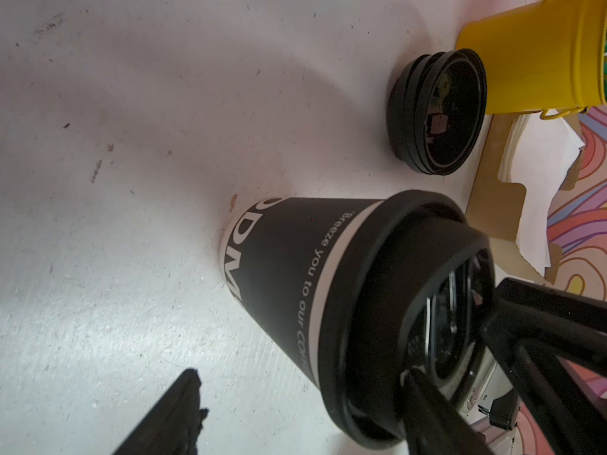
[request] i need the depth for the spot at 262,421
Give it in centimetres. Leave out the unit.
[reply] 22.7
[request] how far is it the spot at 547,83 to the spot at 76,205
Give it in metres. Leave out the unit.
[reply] 0.355
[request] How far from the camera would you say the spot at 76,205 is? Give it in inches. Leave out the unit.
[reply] 5.4
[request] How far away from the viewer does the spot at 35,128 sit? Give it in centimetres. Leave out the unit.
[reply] 12.4
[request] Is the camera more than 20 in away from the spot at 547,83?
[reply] No.
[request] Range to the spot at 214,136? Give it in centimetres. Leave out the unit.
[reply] 17.2
